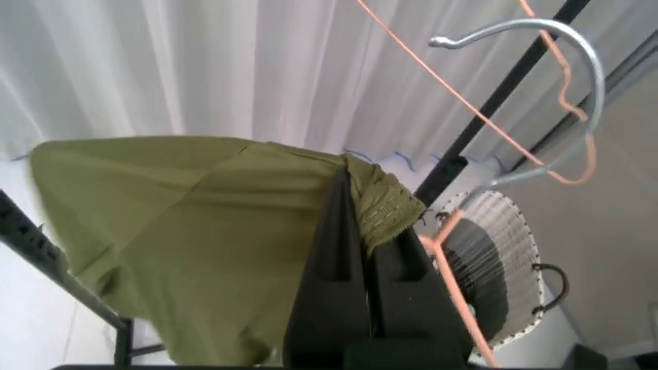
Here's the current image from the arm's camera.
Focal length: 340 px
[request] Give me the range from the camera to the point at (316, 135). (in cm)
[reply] Somewhere near 134.6 centimetres.
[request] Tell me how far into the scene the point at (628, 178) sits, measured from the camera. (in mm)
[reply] It's about 1182 millimetres away.
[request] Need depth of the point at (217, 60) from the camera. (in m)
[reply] I'd say 1.032 metres.
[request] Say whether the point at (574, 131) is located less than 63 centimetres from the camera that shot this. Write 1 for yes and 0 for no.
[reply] 0
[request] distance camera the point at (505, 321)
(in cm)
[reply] Approximately 92.3 centimetres.
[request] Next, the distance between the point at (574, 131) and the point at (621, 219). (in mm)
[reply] Approximately 381 millimetres.
